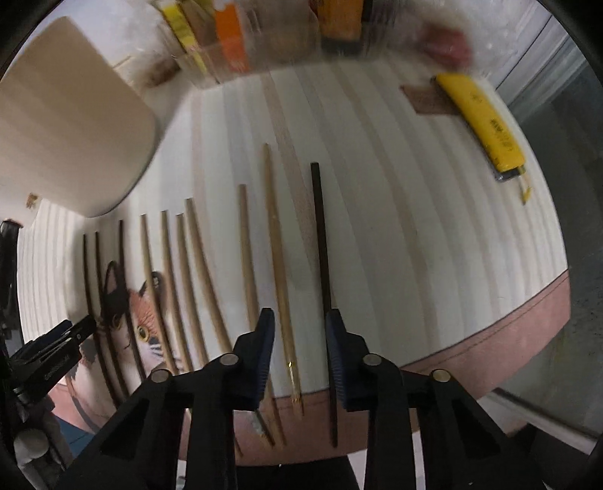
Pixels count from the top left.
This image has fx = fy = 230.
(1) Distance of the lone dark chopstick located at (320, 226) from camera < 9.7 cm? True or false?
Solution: false
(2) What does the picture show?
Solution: Black gripper fingers reach over a striped surface where dark and light brown chopsticks are laid out, with a cream container and a yellow item nearby.
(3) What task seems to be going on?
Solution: Sorting chopsticks by colour
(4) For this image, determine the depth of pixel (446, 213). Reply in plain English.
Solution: Along the camera's viewing axis, pixel (446, 213) is 15.4 cm out.
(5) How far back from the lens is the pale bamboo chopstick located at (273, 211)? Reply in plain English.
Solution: From the viewpoint of this photo, the pale bamboo chopstick located at (273, 211) is 15.7 cm away.
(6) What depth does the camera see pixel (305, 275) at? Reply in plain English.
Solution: The depth of pixel (305, 275) is 15.2 cm.
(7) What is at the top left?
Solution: A cream container
